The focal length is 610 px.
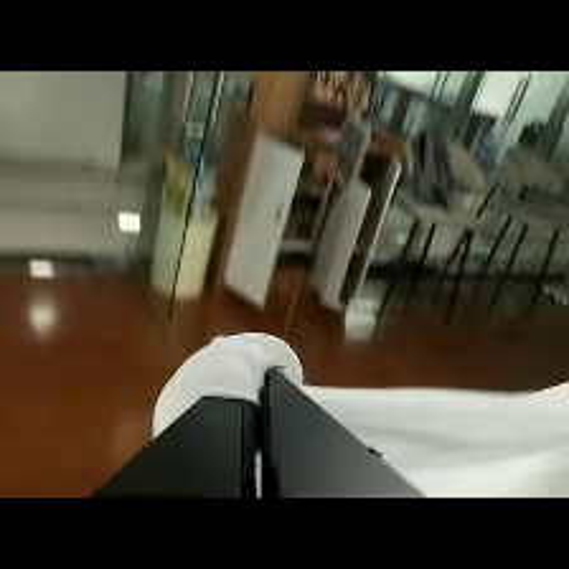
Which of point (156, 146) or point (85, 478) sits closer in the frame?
point (85, 478)

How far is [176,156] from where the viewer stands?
2.412 meters

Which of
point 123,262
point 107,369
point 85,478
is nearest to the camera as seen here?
point 85,478

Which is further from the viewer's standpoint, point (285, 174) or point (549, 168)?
point (549, 168)

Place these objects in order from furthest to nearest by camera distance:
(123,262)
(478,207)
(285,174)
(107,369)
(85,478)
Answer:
1. (478,207)
2. (123,262)
3. (285,174)
4. (107,369)
5. (85,478)

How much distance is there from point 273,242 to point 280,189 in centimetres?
20.7

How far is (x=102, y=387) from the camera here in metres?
1.820

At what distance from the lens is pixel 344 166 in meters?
2.489

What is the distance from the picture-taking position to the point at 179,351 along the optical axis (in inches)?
81.98

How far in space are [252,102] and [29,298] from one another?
42.54 inches

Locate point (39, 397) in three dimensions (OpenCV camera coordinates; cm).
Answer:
(-63.3, 29.0, 171.1)

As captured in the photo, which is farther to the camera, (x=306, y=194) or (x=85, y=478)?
(x=306, y=194)

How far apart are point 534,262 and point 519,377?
3.706 feet

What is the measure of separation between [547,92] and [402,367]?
1752 mm

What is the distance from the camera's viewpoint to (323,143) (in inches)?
96.81

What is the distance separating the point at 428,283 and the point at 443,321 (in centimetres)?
45.1

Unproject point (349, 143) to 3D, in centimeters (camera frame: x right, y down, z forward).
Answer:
(33.8, -60.7, 245.7)

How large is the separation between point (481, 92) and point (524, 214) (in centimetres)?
65.9

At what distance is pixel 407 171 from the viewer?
2.789 meters

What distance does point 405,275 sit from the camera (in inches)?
123.08

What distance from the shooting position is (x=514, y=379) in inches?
98.73

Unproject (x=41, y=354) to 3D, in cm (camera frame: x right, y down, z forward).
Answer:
(-69.2, 18.7, 189.2)

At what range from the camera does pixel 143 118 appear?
8.407ft
